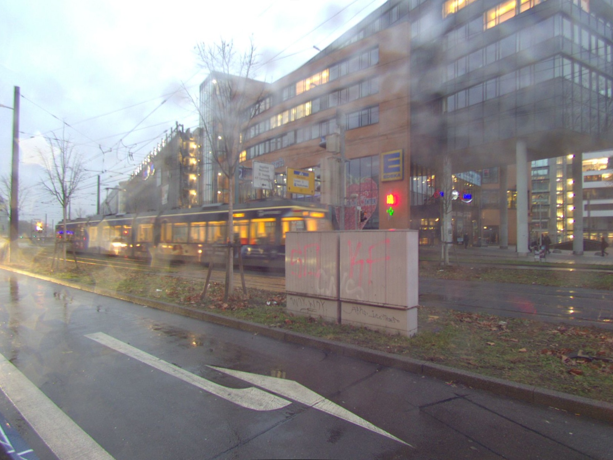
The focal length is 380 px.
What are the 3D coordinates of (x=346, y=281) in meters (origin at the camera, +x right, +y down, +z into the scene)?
(0.62, 0.78, 5.91)

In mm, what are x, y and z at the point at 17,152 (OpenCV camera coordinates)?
(-16163, -4190, 20911)

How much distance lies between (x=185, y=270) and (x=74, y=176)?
6.63m

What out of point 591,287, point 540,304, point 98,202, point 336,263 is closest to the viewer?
point 336,263

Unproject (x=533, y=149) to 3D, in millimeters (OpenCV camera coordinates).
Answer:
(21732, -7485, 37205)

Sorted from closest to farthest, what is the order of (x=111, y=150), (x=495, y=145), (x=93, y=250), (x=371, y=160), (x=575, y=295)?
(x=575, y=295) < (x=111, y=150) < (x=93, y=250) < (x=495, y=145) < (x=371, y=160)

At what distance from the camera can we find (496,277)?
620 inches

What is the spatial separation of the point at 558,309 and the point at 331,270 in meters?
5.79

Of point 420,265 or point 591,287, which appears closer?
point 420,265

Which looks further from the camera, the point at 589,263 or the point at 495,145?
the point at 495,145

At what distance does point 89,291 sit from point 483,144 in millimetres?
34575

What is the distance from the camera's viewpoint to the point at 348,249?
590cm

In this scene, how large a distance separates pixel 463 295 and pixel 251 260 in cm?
1026

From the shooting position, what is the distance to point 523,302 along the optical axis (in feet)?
31.5

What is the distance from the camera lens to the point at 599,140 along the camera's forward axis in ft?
112

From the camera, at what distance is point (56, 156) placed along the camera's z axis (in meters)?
15.6

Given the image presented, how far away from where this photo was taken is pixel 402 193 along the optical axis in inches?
1542

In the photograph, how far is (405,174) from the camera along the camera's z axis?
3907 cm

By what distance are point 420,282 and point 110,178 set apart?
94.5 ft

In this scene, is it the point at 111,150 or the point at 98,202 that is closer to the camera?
the point at 111,150

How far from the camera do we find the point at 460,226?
4355 cm

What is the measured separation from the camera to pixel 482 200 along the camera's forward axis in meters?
66.3

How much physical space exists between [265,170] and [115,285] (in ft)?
67.7
